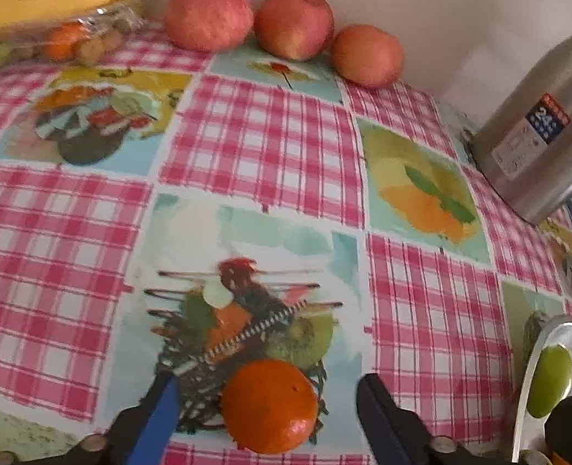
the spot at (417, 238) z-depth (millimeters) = 211
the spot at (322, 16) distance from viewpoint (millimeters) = 268
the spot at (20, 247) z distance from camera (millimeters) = 129
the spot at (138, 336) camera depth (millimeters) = 127
